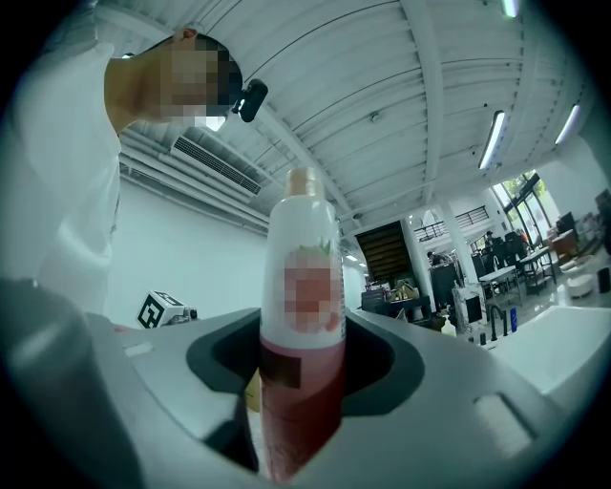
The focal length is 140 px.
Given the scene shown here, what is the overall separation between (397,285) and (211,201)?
4136 millimetres

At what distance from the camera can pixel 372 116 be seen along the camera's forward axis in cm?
124.3

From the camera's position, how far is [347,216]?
3301mm

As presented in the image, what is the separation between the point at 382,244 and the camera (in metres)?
4.028

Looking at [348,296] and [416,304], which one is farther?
[348,296]

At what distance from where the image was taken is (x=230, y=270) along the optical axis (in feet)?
6.952

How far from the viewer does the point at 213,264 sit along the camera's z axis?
191.0 cm

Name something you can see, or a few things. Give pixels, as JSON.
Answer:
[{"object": "bottle", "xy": [301, 326]}]

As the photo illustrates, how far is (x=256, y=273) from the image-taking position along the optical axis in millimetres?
2529

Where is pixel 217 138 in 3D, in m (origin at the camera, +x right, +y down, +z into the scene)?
(-0.931, -1.064, 1.174)

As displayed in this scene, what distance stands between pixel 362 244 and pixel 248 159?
12.401 ft

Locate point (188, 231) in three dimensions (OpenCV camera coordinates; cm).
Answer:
(-167.1, -13.4, 170.8)

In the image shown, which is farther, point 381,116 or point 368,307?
point 368,307

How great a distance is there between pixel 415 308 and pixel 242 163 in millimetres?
4136

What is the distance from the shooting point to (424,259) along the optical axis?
2.801 meters

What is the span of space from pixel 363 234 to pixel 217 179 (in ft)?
12.292

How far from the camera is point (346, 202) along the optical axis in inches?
100.50

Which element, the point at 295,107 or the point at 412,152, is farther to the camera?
the point at 412,152
